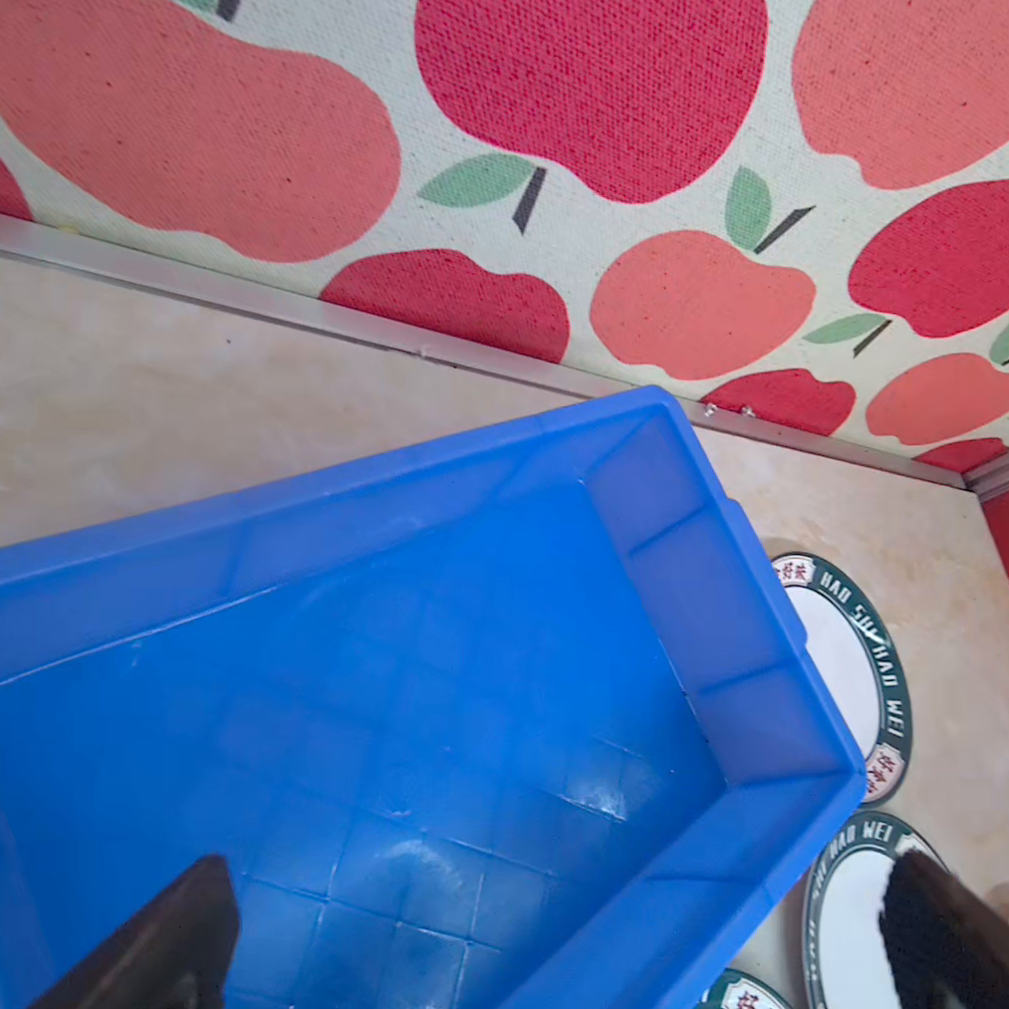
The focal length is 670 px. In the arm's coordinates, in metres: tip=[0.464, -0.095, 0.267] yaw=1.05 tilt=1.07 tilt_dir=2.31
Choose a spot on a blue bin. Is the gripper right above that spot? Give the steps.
Blue bin: at (441, 674)
Spot straight below the gripper: (268, 911)
Gap right in the picture: about 0.067 m
Gap up in the picture: about 0.103 m
Picture right, in the arm's axes = (cos(yaw), sin(yaw)) = (cos(1.05), sin(1.05)) = (0.498, 0.867)
Picture up, in the arm's axes = (-sin(yaw), cos(yaw)) = (-0.867, 0.498)
Move = gap right * picture right + gap up * picture up = 0.067 * (0.498, 0.867) + 0.103 * (-0.867, 0.498) = (-0.056, 0.109) m
New position = tip + move = (0.464, -0.095) + (-0.056, 0.109) = (0.408, 0.014) m
Length of the move = sqrt((-0.056)^2 + 0.109^2) = 0.123 m
Lined up (within 0.02 m)? 0.123 >= 0.02, so no
